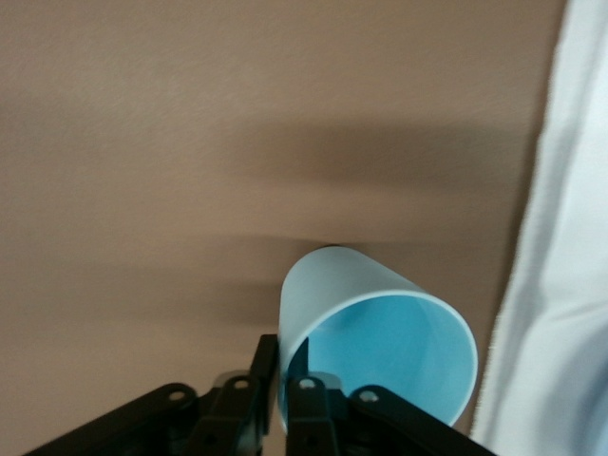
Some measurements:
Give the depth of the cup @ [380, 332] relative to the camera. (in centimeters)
The depth is 20.6 cm.
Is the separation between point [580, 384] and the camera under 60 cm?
yes
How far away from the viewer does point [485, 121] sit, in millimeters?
Somewhere near 190 mm.
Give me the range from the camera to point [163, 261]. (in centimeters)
Somewhere near 20.7 cm.
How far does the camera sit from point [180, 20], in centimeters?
It's 17.5 cm away.
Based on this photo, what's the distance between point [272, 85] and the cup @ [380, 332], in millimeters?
Best guess: 144 mm.
